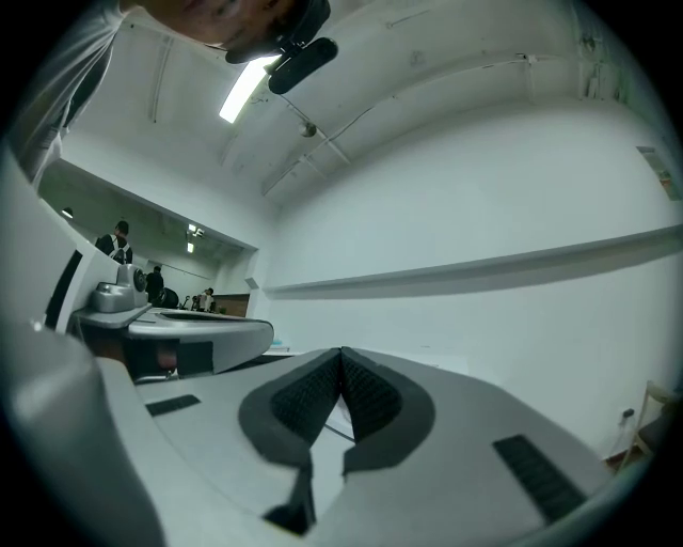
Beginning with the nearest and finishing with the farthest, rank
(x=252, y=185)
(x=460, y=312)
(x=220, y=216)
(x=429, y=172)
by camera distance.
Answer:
(x=460, y=312)
(x=429, y=172)
(x=220, y=216)
(x=252, y=185)

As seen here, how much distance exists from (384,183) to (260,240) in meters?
2.016

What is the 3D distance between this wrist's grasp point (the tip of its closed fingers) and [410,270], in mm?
965

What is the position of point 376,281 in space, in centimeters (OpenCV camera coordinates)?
(27.4, 7.3, 124.5)

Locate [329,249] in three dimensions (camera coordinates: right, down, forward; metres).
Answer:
(-0.114, -0.215, 1.506)

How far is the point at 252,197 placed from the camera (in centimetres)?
233.7

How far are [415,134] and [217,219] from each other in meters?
2.707

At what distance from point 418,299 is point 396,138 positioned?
1.643m

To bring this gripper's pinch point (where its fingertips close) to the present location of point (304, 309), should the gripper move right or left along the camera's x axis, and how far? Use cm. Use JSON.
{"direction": "left", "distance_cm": 39.4}

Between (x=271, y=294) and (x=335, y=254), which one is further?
(x=271, y=294)

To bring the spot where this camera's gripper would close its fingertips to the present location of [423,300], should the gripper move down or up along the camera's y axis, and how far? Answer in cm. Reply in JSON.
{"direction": "down", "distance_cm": 13.2}

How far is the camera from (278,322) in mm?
2010

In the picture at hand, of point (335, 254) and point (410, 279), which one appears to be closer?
point (410, 279)

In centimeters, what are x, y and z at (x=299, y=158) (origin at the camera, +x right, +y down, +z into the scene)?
(-51.3, -139.1, 170.1)

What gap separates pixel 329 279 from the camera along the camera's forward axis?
4.554ft

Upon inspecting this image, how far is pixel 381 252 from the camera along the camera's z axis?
3.708ft

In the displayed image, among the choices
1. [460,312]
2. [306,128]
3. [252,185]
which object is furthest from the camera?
[252,185]

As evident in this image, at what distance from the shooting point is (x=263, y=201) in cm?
247.2

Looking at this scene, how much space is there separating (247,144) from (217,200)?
914 mm

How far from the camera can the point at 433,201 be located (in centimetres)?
95.9

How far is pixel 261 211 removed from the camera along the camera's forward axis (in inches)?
96.66

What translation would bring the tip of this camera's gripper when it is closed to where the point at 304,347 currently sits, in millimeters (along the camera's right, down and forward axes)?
(-371, 725, 1444)

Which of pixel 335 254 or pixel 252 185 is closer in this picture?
pixel 335 254

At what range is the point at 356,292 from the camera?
52.48 inches

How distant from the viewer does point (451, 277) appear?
889mm

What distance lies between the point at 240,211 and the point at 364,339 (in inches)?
98.80

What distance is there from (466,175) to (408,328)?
3.654 feet
